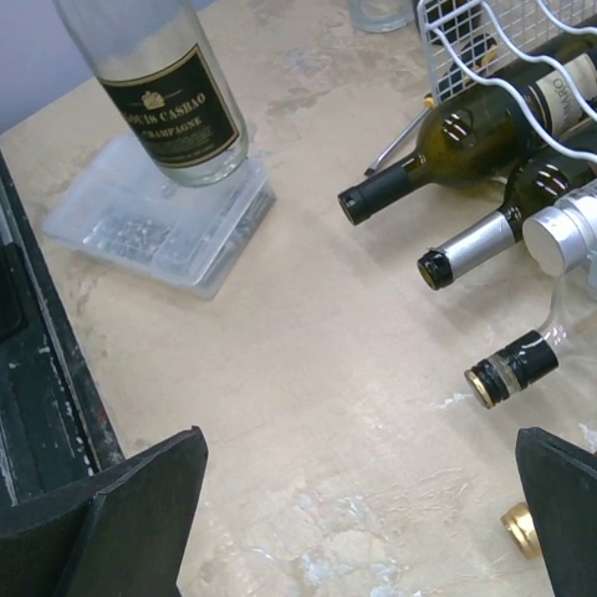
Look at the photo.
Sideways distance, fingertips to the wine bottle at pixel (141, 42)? 14.2 centimetres left
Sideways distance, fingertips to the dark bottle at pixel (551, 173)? 13.8 centimetres right
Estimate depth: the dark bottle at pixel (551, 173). 39.1 centimetres
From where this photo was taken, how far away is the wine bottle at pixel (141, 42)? 34.8 centimetres
